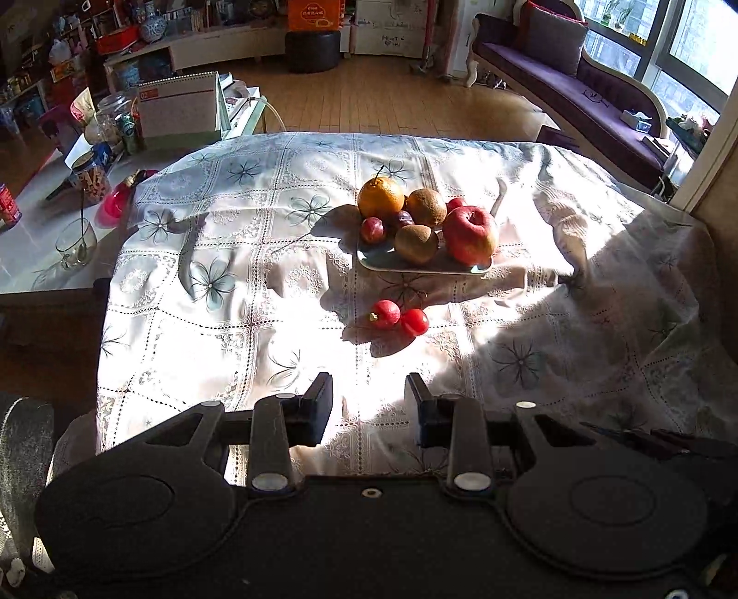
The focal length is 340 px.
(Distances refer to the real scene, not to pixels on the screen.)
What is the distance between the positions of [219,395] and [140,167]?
0.81 meters

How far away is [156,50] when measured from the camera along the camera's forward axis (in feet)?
6.02

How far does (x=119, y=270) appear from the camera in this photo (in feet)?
1.36

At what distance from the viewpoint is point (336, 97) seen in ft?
5.79

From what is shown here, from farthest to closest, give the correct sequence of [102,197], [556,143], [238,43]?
[238,43]
[556,143]
[102,197]

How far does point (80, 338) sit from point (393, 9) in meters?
2.82

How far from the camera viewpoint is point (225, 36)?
6.222 feet

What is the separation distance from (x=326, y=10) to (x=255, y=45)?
66.7 centimetres

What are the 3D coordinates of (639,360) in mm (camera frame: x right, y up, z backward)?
(381, -85, -378)

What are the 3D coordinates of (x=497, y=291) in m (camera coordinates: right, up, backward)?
(0.173, 0.012, -0.458)

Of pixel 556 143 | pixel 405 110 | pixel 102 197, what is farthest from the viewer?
pixel 405 110

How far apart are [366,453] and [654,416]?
0.35 metres

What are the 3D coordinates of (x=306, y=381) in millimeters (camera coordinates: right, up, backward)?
(-72, -89, -364)

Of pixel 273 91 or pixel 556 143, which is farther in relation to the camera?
pixel 273 91

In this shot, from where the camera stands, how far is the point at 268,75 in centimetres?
197.0

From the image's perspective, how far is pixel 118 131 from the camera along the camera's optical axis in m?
0.75

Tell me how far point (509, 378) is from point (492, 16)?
2.51m

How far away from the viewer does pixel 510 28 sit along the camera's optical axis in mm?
1603

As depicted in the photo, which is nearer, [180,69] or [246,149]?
[246,149]

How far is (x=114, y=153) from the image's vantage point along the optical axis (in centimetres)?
79.6

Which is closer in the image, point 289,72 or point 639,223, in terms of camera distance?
point 639,223

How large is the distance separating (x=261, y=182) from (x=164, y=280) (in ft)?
0.77

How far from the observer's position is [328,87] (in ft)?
6.10
